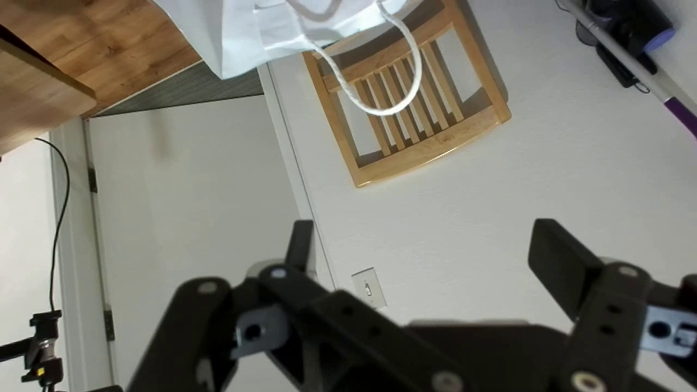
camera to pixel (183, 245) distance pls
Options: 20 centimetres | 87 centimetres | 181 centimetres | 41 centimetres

181 centimetres

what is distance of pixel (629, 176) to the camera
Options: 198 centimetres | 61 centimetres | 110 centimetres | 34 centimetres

110 centimetres

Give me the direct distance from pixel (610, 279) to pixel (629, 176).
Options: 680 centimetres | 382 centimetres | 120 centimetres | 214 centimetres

120 centimetres

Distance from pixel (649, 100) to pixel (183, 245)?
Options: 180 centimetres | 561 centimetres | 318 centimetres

180 centimetres

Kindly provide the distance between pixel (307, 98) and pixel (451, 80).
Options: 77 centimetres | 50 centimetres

50 centimetres

